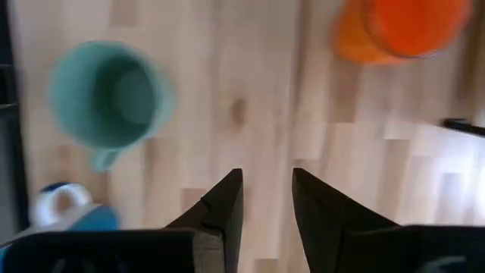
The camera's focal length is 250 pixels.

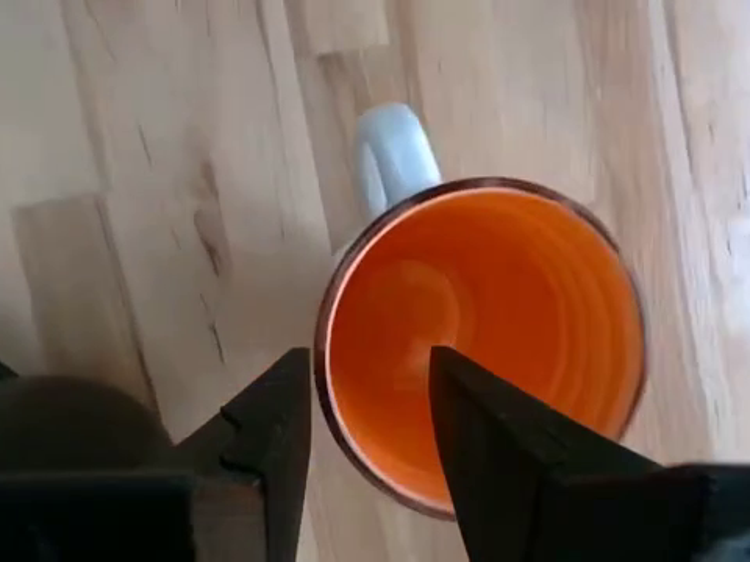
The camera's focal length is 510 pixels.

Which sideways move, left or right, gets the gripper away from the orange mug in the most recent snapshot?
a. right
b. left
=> b
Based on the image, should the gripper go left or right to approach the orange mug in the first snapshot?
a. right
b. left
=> a
